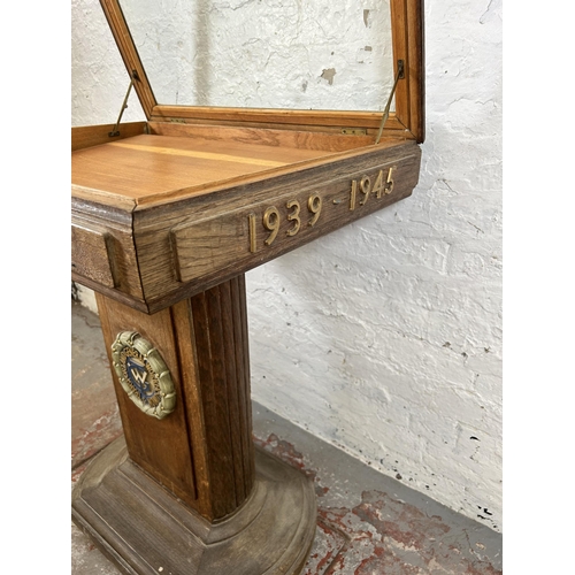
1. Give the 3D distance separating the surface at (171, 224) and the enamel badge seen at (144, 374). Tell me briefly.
Close to 0.48m.
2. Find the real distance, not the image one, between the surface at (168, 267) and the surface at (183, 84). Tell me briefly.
0.65m or so.
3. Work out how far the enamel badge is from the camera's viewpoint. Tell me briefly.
Somewhere near 1.31m.
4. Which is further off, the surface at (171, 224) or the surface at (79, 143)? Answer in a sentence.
I think the surface at (79, 143).
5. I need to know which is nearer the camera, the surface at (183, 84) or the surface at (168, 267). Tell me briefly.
The surface at (168, 267).
